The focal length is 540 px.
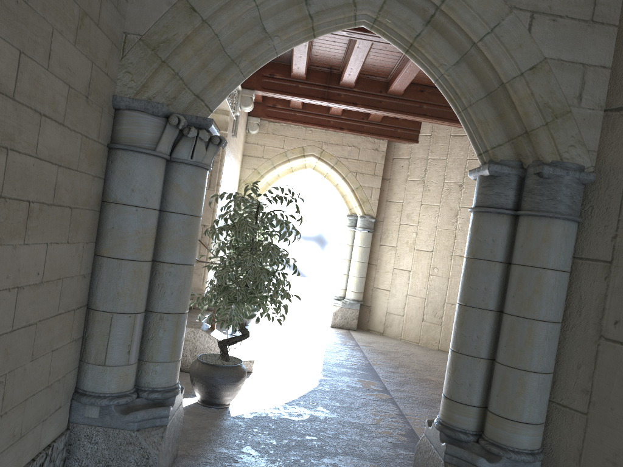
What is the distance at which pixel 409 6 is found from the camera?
8.10ft

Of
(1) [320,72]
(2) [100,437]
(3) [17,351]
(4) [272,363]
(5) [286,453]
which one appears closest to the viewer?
(3) [17,351]

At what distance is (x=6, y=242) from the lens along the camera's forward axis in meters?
1.58

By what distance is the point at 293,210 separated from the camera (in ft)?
32.8

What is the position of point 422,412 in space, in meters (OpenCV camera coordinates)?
(0.91, 1.26, 4.42)

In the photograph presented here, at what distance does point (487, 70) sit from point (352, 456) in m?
2.28

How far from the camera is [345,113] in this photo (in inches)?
314

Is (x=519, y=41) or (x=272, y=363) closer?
(x=519, y=41)

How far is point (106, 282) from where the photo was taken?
7.52 feet

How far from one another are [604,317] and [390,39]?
160 cm

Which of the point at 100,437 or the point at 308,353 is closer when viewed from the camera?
the point at 100,437

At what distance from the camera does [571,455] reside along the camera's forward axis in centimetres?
242

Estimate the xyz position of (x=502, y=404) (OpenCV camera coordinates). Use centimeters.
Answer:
(87, 66, 245)

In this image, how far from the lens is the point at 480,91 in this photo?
99.4 inches

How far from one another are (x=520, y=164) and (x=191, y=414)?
8.31ft

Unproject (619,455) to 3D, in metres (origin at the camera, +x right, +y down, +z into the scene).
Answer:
(1.28, 0.82, 2.25)

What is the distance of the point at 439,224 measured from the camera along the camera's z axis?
7.72m

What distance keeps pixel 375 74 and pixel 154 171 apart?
4708mm

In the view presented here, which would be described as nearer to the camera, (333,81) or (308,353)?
(308,353)

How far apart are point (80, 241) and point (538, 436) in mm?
2147

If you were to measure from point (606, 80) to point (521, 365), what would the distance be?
132cm

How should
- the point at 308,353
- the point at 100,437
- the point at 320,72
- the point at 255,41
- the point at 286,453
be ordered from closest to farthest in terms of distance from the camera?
the point at 100,437 < the point at 255,41 < the point at 286,453 < the point at 308,353 < the point at 320,72

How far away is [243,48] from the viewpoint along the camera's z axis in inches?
97.3
